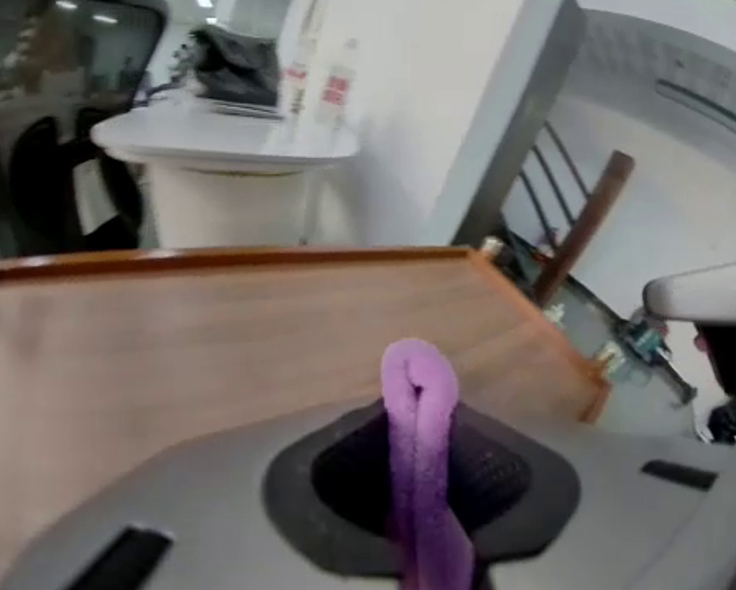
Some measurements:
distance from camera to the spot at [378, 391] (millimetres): 175
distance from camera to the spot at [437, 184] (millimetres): 407
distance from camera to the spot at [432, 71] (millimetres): 355
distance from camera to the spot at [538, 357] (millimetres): 233
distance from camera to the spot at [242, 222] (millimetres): 347
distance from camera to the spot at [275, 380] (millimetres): 163
